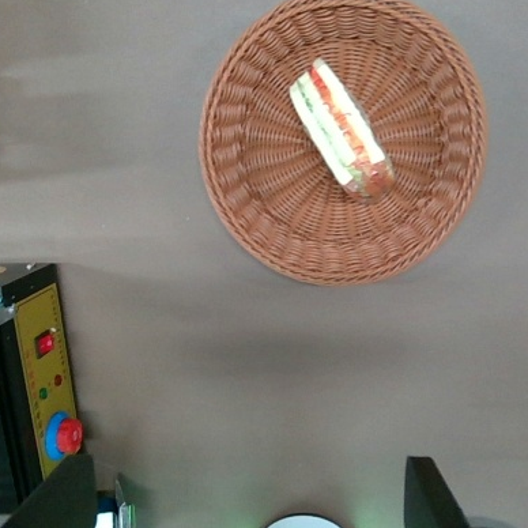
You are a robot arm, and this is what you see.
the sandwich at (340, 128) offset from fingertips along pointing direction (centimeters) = 35.6
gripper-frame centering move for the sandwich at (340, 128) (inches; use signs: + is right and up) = [+2.3, +5.9]
